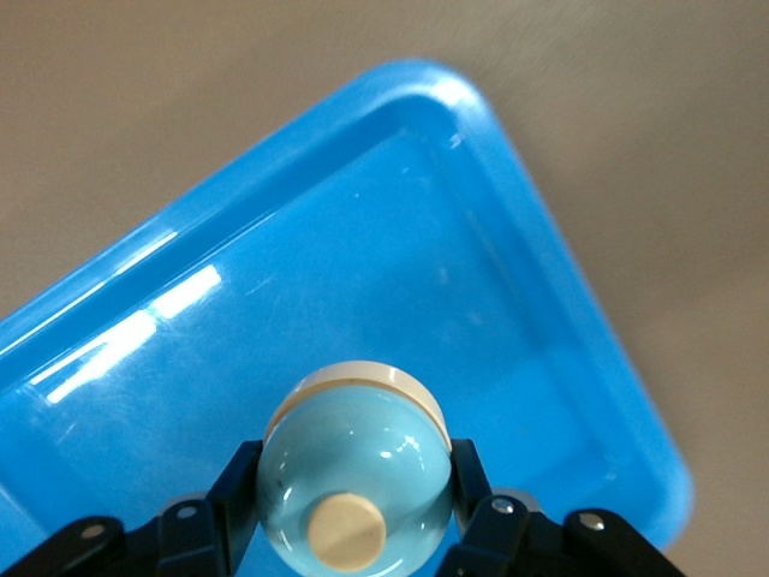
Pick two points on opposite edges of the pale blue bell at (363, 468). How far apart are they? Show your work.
Real size ~ 5.3 cm
Edge pixels: (257, 468), (451, 468)
Size in pixels = 451 - 257 = 194 px
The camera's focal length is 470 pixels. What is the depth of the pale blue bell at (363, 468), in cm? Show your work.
Distance = focal length * real size / size in pixels = 470 * 5.3 / 194 = 12.8 cm
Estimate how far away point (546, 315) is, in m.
0.219
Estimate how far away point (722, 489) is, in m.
0.261
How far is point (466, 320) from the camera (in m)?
0.235
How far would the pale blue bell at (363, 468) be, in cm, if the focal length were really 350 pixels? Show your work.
Distance = focal length * real size / size in pixels = 350 * 5.3 / 194 = 9.6 cm
